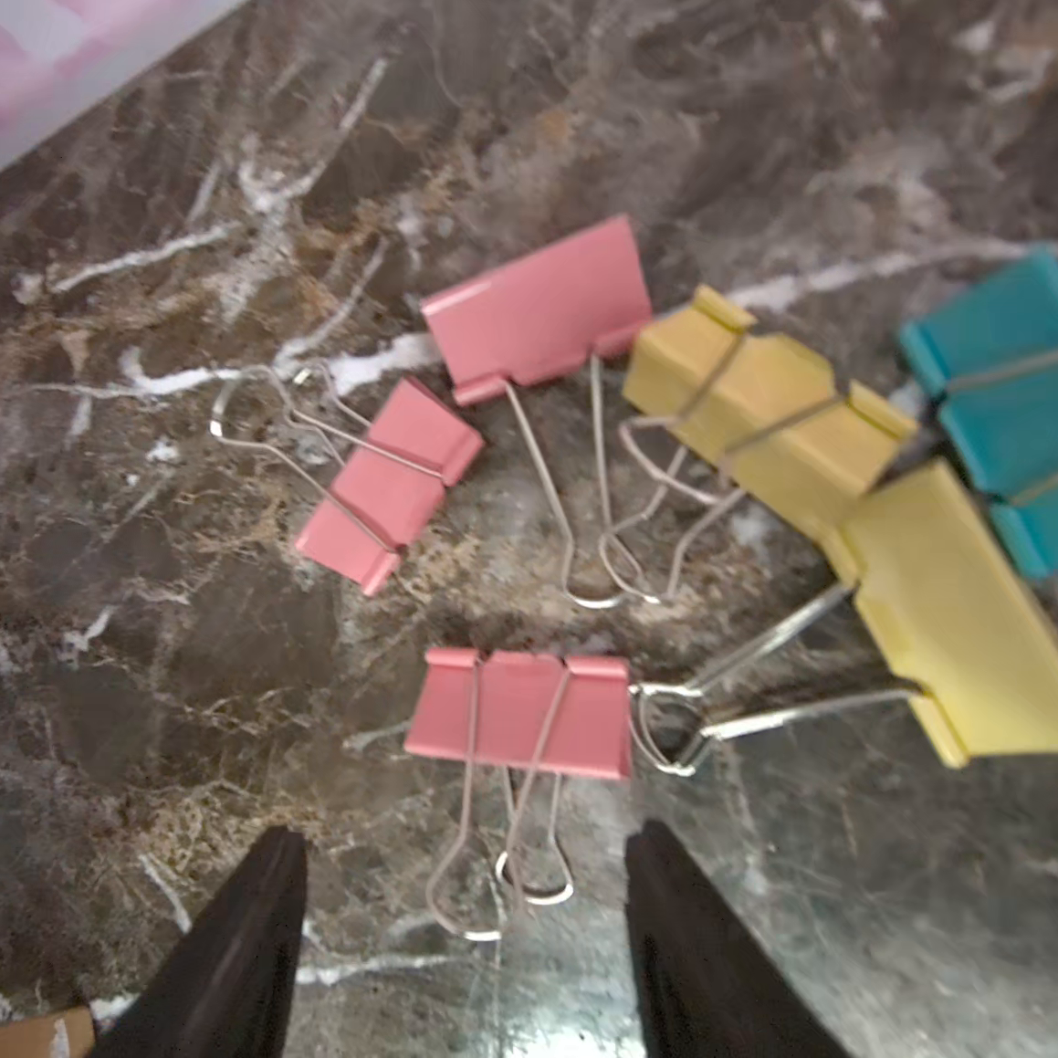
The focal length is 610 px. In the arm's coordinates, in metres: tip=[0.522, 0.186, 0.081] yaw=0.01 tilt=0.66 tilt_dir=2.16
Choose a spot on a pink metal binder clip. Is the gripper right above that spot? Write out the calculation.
Pink metal binder clip: at (519, 712)
Going straight down, the gripper lands at: (535, 775)
Error right in the image ≈ -0.006 m
Error up in the image ≈ 0.010 m
Image right, in the arm's axes = (cos(yaw), sin(yaw)) = (cos(0.01), sin(0.01)) = (1.000, 0.010)
Image up, in the arm's axes = (-sin(yaw), cos(yaw)) = (-0.010, 1.000)
Move = error right * image right + error up * image up = -0.006 * (1.000, 0.010) + 0.010 * (-0.010, 1.000) = (-0.006, 0.010) m
New position = tip + move = (0.522, 0.186) + (-0.006, 0.010) = (0.516, 0.196) m
Distance to move = sqrt((-0.006)^2 + 0.010^2) = 0.012 m
Lined up (within 0.02 m)? 0.012 < 0.02, so yes
